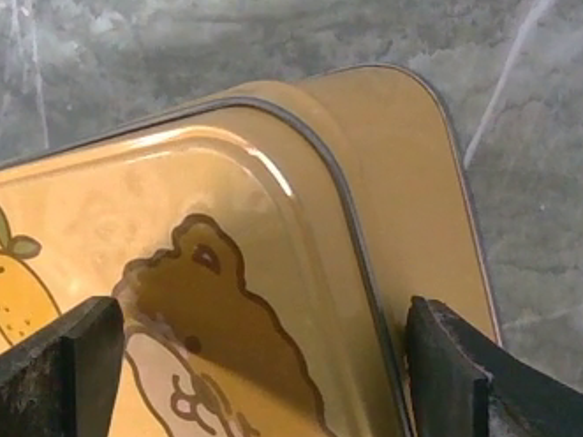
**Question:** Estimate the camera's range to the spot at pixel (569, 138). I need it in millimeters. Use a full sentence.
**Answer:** The distance from the camera to the spot at pixel (569, 138) is 165mm.

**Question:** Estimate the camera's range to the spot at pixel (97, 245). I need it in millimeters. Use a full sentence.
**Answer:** The distance from the camera to the spot at pixel (97, 245) is 156mm.

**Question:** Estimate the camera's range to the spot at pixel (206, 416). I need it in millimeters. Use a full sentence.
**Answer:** The distance from the camera to the spot at pixel (206, 416) is 154mm.

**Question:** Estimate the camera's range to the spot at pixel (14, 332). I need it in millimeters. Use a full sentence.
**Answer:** The distance from the camera to the spot at pixel (14, 332) is 184mm.

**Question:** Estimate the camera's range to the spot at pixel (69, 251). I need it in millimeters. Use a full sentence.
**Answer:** The distance from the camera to the spot at pixel (69, 251) is 162mm.

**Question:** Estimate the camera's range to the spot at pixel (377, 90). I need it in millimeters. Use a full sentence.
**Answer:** The distance from the camera to the spot at pixel (377, 90) is 162mm.

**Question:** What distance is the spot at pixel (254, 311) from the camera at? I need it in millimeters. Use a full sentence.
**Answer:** The spot at pixel (254, 311) has a depth from the camera of 137mm.

